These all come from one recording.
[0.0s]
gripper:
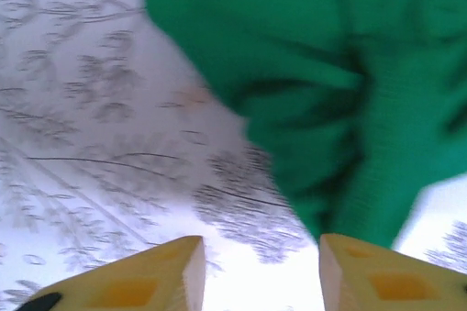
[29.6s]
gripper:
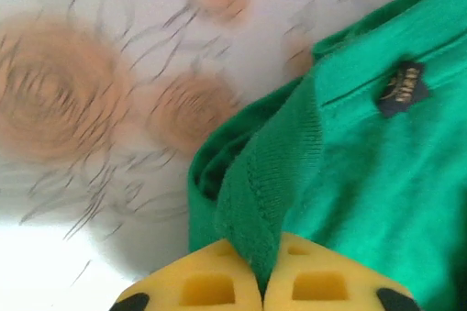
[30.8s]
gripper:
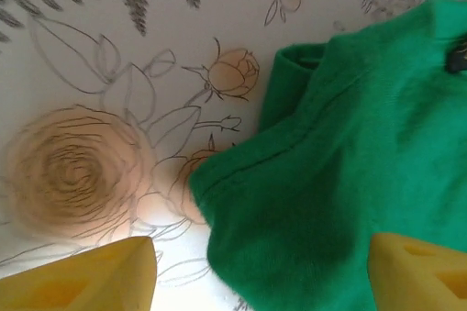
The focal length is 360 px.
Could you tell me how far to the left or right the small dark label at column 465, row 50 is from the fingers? right 8.1 centimetres
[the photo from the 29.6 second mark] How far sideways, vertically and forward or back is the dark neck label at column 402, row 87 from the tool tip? right 5.2 centimetres / up 2.5 centimetres / forward 5.4 centimetres
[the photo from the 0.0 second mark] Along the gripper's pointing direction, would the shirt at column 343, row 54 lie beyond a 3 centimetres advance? yep
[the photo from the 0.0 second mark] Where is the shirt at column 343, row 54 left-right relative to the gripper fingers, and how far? right 3.2 centimetres
